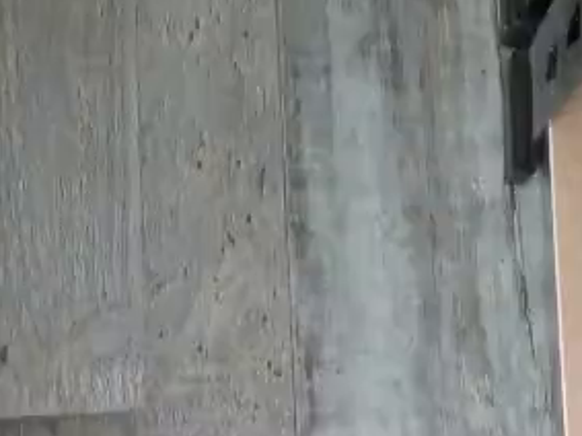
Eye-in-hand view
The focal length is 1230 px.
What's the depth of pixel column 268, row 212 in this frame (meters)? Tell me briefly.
Its depth is about 0.477 m.
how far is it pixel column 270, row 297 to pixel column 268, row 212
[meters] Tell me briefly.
My estimate is 0.033 m.
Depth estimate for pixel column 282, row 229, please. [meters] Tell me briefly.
0.476 m.
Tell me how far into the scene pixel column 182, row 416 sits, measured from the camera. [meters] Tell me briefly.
That's 0.465 m.
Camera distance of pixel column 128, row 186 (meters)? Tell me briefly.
It's 0.481 m away.
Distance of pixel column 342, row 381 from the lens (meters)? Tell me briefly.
I'd estimate 0.465 m.
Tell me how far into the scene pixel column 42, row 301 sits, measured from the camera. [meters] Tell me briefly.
About 0.474 m.
